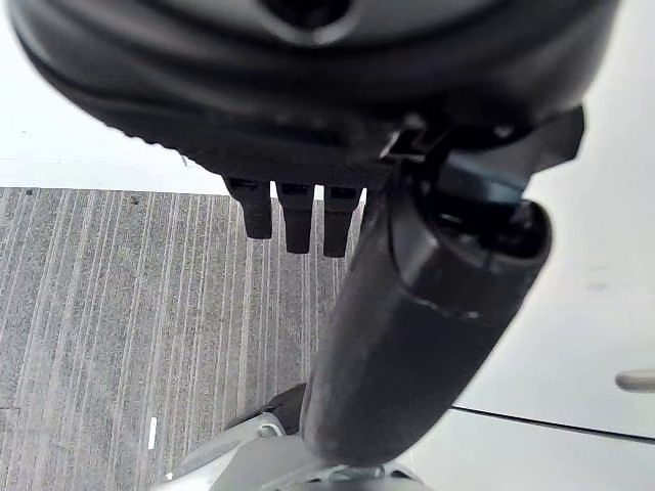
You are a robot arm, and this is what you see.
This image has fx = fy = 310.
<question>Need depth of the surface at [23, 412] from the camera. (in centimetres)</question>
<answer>52.9 centimetres</answer>
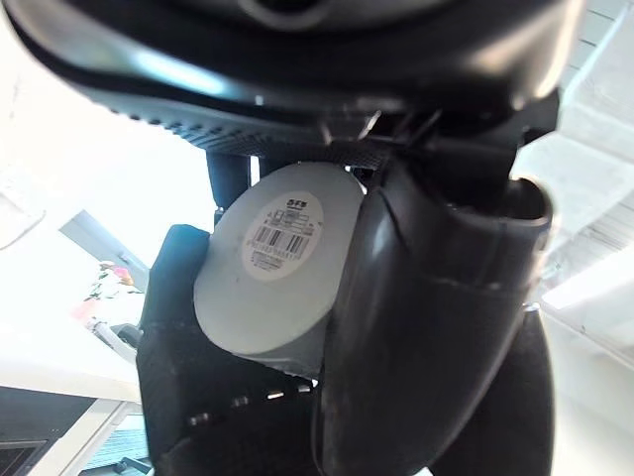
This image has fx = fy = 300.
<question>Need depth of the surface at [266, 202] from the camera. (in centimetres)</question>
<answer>9.1 centimetres</answer>
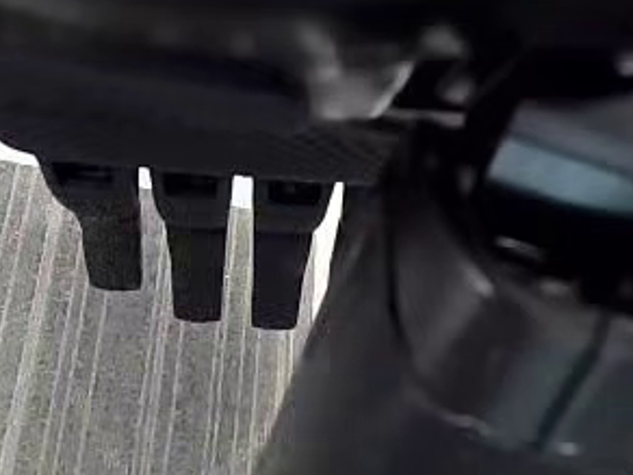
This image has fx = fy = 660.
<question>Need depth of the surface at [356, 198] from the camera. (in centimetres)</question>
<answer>8.0 centimetres</answer>
